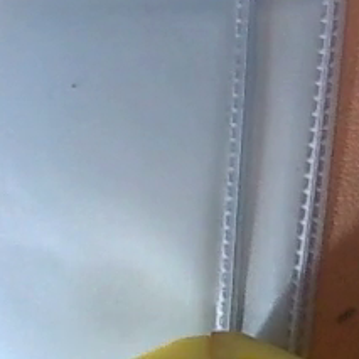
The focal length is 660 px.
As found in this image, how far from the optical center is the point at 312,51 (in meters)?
0.090

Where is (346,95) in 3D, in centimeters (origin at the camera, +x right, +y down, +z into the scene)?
(2.3, -1.2, 8.9)

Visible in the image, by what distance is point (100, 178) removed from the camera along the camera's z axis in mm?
107

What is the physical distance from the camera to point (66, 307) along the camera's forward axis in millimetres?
112

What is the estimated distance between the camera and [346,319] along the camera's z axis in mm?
90

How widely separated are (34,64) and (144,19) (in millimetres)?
23

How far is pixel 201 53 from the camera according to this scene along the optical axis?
96 mm

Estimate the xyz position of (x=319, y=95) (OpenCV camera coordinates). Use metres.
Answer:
(0.019, -0.012, 0.090)

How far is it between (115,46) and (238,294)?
0.140 feet

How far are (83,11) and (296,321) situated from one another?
0.059 m

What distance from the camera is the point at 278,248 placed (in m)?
0.094

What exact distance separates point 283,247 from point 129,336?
0.097ft

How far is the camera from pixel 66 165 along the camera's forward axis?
0.111 metres

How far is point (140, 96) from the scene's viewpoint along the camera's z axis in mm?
102

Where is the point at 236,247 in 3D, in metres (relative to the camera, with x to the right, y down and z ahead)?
(0.008, 0.009, 0.096)

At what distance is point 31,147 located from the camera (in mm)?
114

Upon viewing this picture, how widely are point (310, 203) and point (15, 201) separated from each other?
0.175 feet
